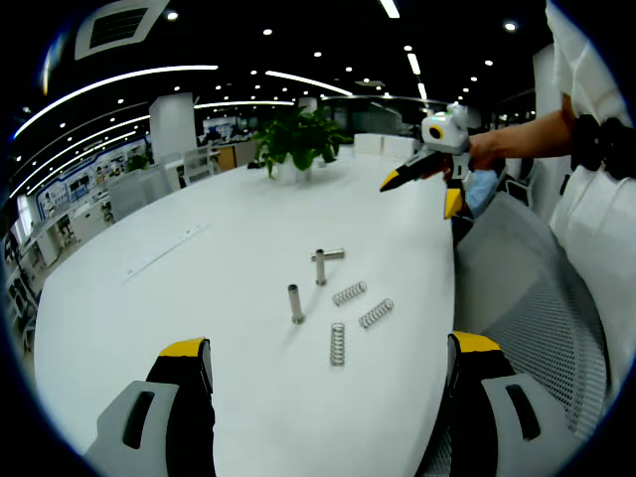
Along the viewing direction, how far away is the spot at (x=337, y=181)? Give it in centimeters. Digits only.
81.2
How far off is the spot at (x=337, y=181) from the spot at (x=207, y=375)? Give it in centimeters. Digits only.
80.6
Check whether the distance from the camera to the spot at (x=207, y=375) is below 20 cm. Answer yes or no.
yes
